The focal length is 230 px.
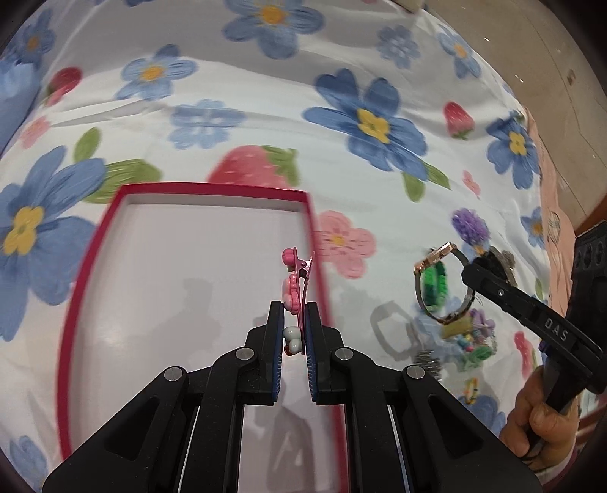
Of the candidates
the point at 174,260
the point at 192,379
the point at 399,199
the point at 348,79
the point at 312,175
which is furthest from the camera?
the point at 348,79

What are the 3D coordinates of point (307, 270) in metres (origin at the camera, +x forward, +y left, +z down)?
(0.137, -0.009, 0.012)

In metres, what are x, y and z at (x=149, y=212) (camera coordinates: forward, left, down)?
(0.217, 0.154, -0.039)

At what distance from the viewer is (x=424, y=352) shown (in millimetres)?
200

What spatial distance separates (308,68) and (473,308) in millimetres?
483

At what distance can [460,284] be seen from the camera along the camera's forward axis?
0.863ft

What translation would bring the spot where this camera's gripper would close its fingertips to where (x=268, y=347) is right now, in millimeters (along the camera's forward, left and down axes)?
(-47, 9, 3)

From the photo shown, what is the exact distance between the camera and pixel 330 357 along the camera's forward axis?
7.8cm

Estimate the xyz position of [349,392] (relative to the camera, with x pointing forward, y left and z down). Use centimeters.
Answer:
(6.4, -1.8, 4.6)

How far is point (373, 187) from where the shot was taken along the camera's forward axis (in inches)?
12.14

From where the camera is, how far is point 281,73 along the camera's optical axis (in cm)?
33.9

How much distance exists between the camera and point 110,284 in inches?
6.43

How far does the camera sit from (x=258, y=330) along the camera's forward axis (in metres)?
0.096

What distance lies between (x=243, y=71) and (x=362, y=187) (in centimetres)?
29.3

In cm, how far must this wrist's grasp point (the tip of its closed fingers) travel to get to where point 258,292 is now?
7.5

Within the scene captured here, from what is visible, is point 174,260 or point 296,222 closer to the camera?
point 174,260

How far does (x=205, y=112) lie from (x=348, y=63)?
11.50 inches

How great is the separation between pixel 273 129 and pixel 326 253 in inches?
8.04

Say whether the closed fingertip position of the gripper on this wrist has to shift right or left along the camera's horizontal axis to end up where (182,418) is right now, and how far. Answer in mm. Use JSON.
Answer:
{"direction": "left", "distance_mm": 34}

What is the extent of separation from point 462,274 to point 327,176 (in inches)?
8.04

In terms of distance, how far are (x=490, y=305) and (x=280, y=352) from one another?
0.359m

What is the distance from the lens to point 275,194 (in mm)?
245

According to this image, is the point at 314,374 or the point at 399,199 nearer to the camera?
the point at 314,374

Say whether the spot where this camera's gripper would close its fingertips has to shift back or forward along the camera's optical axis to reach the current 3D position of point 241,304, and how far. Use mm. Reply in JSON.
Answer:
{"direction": "forward", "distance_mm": 60}

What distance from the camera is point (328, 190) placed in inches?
11.19

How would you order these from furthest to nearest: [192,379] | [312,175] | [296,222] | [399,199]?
[399,199]
[312,175]
[296,222]
[192,379]
